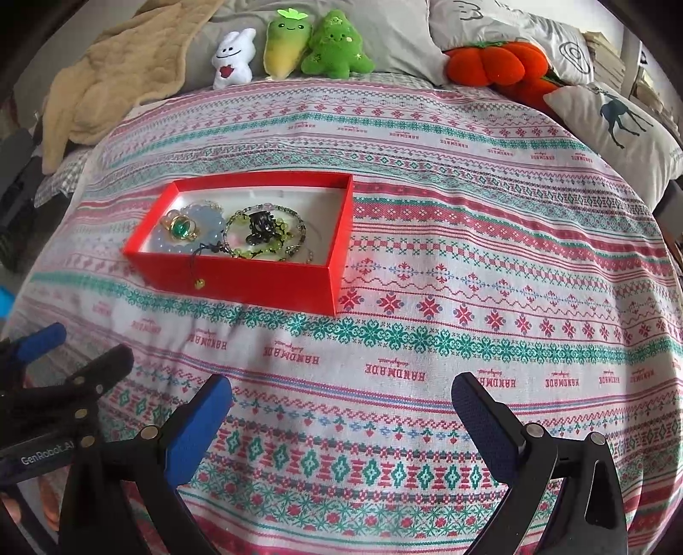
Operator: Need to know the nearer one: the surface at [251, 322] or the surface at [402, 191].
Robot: the surface at [251, 322]
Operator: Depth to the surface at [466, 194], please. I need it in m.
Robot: 0.239m
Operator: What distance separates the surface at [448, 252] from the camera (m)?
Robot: 0.203m
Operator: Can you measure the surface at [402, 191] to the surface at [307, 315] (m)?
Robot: 0.152m
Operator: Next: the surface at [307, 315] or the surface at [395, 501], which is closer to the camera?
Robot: the surface at [395, 501]
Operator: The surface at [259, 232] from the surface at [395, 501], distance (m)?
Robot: 0.194m
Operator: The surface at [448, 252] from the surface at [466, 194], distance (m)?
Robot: 0.091m
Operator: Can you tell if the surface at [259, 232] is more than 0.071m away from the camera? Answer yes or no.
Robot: yes
